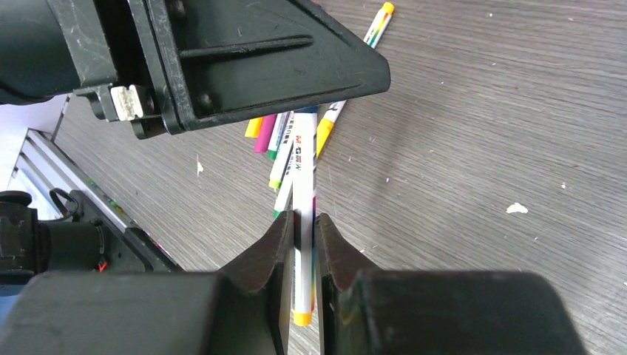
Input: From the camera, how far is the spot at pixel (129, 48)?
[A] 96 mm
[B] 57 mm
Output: [A] 96 mm
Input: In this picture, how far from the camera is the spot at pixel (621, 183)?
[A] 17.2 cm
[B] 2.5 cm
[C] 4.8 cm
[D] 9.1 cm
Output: [A] 17.2 cm
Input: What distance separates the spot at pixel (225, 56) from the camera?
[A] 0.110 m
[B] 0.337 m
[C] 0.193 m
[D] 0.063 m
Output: [A] 0.110 m
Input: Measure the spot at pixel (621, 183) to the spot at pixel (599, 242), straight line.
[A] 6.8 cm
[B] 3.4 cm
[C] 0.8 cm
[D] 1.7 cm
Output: [B] 3.4 cm
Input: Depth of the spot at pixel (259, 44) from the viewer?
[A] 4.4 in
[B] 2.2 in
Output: [A] 4.4 in
